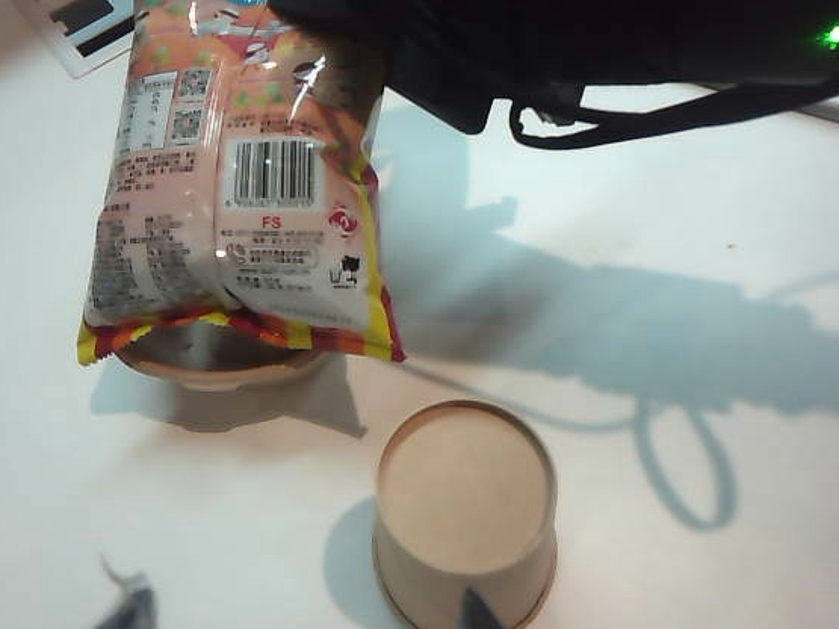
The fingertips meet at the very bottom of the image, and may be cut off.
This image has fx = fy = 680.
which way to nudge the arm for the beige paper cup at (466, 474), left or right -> Right, as far as I can tell.
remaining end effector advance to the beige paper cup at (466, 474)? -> Roughly 9.5 centimeters.
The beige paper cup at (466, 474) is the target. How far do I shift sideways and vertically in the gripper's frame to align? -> You'd move 3.7 centimeters to the right and 5.5 centimeters down.
